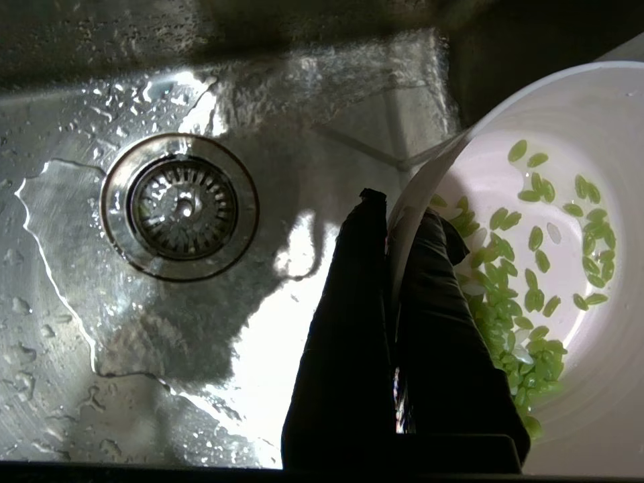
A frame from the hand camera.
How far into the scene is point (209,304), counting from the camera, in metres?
0.371

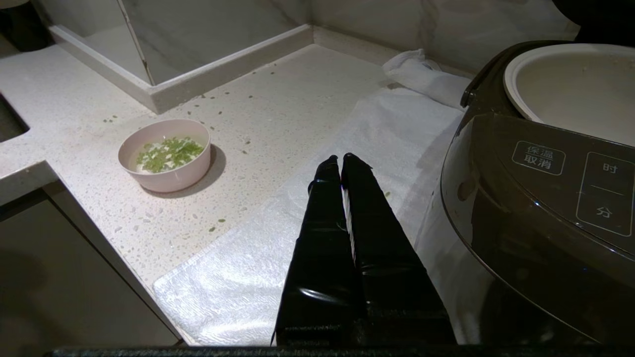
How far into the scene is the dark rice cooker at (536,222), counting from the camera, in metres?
0.141

